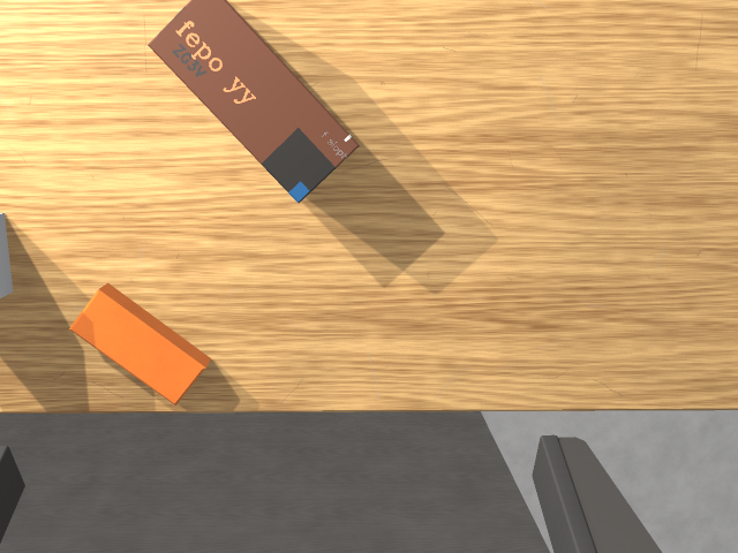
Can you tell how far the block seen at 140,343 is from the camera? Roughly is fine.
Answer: approx. 372 mm
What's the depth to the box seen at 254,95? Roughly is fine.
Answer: approx. 327 mm
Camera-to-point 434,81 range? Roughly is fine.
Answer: approx. 368 mm
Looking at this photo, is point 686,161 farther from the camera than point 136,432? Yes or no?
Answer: no
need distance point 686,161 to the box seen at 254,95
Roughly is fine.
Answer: approx. 230 mm
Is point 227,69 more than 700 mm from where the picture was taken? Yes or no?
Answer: no
